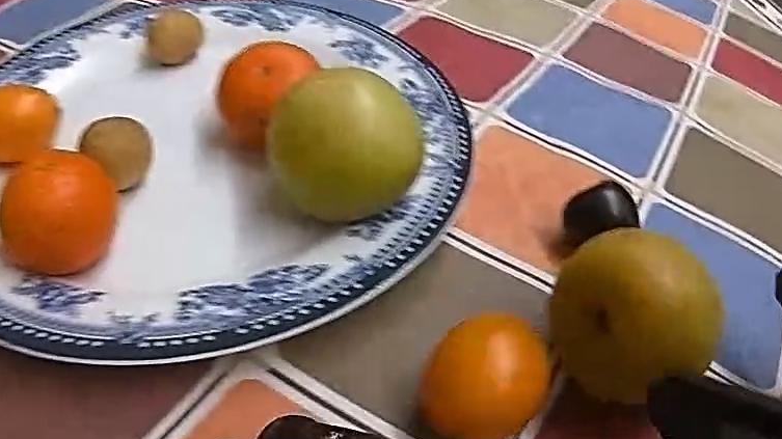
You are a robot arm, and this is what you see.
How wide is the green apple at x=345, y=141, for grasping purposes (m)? I'd say 0.046 m.
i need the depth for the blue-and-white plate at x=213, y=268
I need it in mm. 193 mm from the camera.
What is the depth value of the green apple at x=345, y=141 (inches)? Estimated at 7.0 in.
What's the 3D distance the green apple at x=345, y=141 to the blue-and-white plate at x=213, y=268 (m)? Looks like 0.055 m.
